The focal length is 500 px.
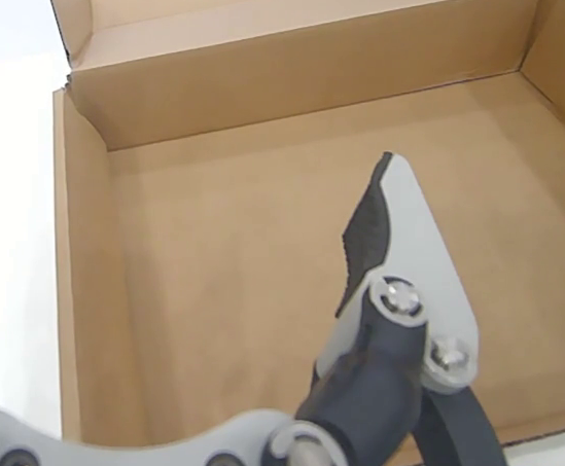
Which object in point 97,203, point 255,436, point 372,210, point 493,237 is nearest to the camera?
point 255,436

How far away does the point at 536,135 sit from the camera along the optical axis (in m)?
0.358

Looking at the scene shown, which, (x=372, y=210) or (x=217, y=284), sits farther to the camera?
(x=217, y=284)

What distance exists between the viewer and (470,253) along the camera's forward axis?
31.4 cm

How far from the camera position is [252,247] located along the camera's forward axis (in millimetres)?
303

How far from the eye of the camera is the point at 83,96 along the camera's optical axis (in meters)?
0.293

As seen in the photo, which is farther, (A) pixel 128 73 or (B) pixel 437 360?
(A) pixel 128 73

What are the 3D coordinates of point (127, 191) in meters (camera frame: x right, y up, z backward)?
(-0.098, 0.024, -0.315)

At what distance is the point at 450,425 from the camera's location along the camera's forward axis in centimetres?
9.4

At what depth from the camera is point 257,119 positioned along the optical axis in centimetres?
35.2

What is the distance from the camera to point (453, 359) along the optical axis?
0.318ft

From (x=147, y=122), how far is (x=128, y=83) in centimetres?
3.4

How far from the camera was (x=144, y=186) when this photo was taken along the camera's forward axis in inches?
12.48

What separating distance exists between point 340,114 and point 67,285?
0.230m

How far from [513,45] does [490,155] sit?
0.085 m

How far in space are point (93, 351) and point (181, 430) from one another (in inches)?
2.63

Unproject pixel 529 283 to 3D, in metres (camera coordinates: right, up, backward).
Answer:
(0.123, -0.023, -0.307)

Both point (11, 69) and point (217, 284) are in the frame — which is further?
point (11, 69)

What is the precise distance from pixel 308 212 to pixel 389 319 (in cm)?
22.8

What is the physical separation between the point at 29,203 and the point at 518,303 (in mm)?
287

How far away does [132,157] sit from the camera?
1.077ft

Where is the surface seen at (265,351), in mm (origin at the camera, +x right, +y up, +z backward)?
(-10, -60, -275)

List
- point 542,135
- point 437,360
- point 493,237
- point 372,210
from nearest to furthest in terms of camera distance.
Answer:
point 437,360
point 372,210
point 493,237
point 542,135
